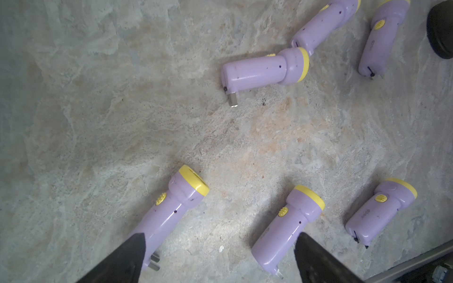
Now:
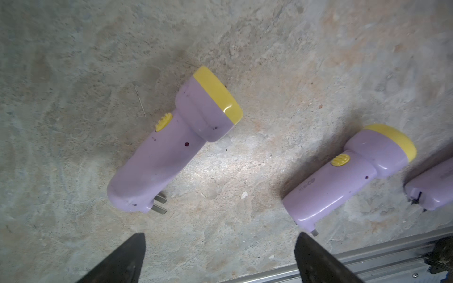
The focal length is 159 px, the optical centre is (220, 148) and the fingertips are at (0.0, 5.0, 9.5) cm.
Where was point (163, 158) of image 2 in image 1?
[159, 223]
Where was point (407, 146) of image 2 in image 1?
[317, 199]
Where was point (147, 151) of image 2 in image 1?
[149, 220]
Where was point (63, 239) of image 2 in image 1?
out of view
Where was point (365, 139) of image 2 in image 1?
[293, 196]
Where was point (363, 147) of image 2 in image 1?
[293, 201]
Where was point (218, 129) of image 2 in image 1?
[194, 200]
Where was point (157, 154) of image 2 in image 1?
[155, 220]
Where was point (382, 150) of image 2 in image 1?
[303, 202]
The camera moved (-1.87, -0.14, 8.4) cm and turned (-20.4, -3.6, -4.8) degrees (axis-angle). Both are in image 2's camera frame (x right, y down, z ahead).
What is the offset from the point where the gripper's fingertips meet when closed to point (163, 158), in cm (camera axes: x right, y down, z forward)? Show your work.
Same point in image 1: (159, 223)
Lens distortion: small
With the camera's turn undone = (159, 223) rotated by (20.4, 3.6, 4.8) degrees = (172, 156)
Parallax in x = 172 − 163 = 9 px, too small to triangulate
Estimated depth ≈ 11.7 cm
Right of the camera = (x − centre x) × depth ÷ focal length = (163 − 220) × 11.7 ÷ 159 = -4.2 cm
Down from the camera = (y − centre y) × depth ÷ focal length = (158 − 148) × 11.7 ÷ 159 = 0.7 cm
From the fingertips = (right, down, depth) − fingertips = (-4.2, 0.7, 11.7) − (0.0, 5.0, 9.5) = (-4.2, -4.3, 2.2) cm
Between the fingers? no
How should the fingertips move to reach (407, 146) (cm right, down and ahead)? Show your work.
Same point in image 1: (317, 199)
Lens distortion: small
With the camera's turn undone = (317, 199) rotated by (20.4, 3.6, 4.8) degrees = (323, 150)
Parallax in x = 323 − 407 = -84 px
Pixels from centre = 323 − 220 = 103 px
Depth = (focal length × move right − pixels from centre × move ahead) ÷ parallax = (159 × (-1.87) − 103 × 8.4) ÷ (-84) = (-297.33 − 865.2) ÷ (-84) = -1162.53 ÷ (-84) = 13.8 cm
Right of the camera ≈ 16.4 cm
Down from the camera ≈ -0.2 cm
From the fingertips = (right, down, depth) − fingertips = (16.4, -0.2, 13.8) − (0.0, 5.0, 9.5) = (16.4, -5.2, 4.3) cm
Between the fingers? no
